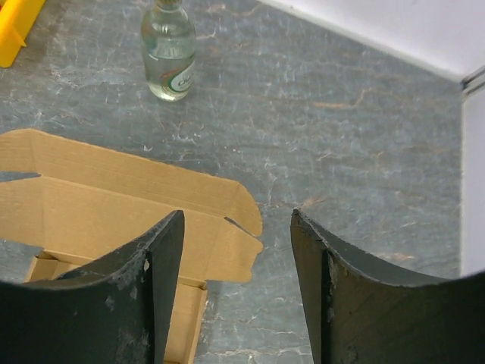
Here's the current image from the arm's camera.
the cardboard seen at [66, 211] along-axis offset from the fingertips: 79 millimetres
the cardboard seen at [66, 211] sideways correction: left: 165 millimetres
